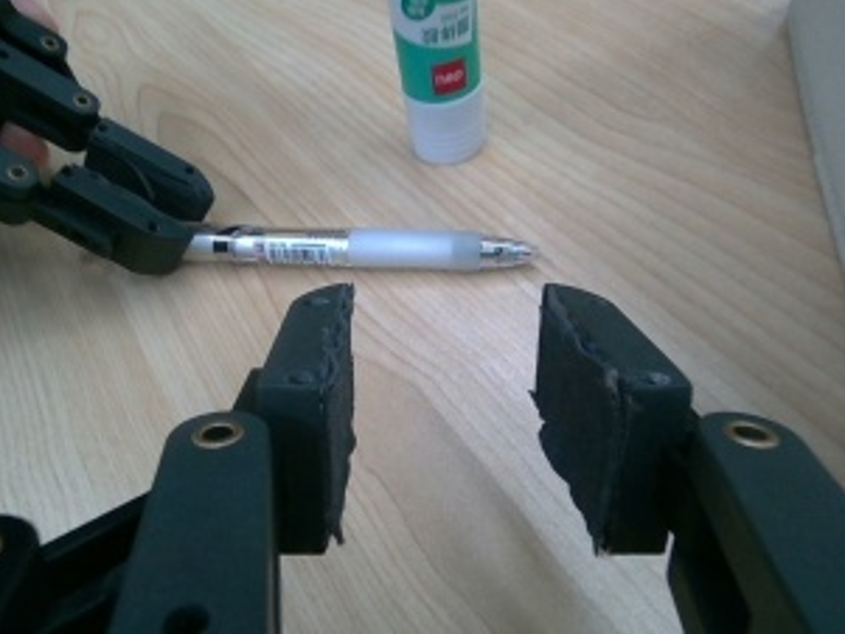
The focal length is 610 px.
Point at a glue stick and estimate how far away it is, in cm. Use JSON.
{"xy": [436, 57], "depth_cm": 17.3}
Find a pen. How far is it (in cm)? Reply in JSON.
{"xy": [366, 248], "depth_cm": 17.9}
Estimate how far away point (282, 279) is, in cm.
18.8
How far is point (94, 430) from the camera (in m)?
0.17
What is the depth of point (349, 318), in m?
0.10
